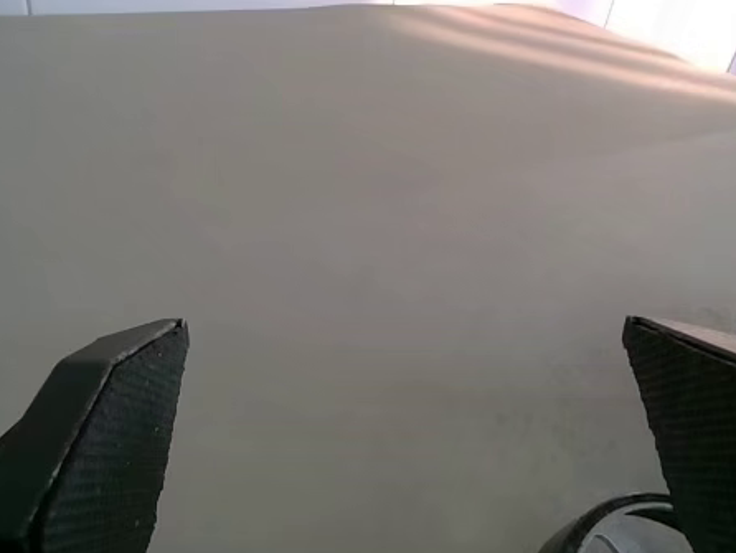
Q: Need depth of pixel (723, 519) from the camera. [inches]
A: 3 in.
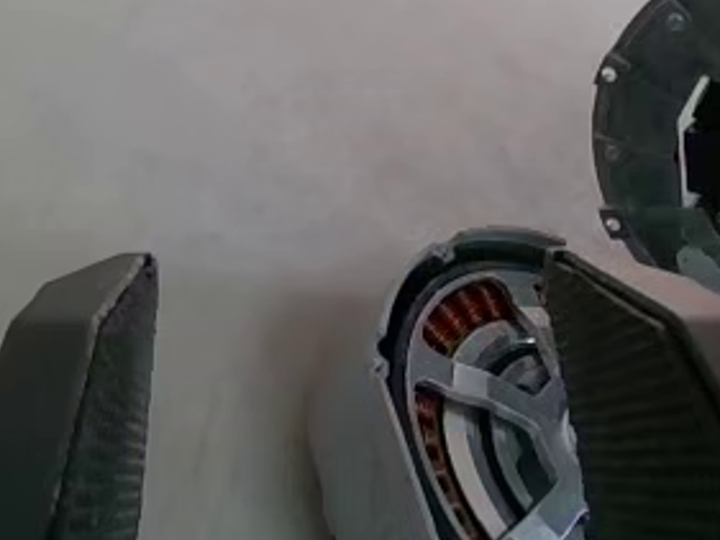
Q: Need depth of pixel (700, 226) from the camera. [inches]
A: 7 in.
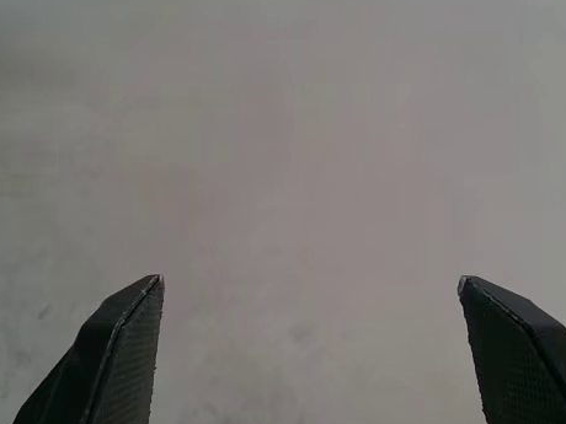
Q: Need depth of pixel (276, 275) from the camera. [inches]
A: 8 in.
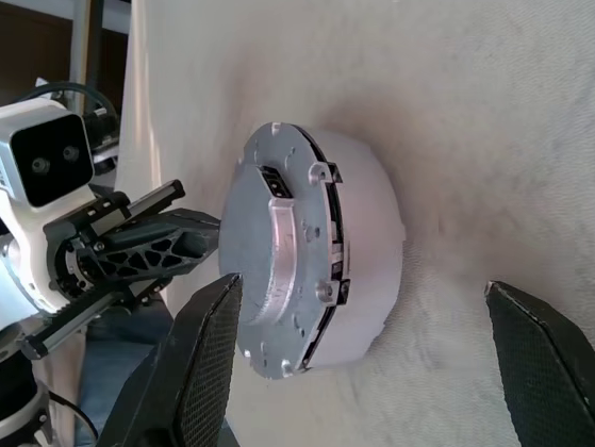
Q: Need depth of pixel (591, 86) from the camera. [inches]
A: 4 in.
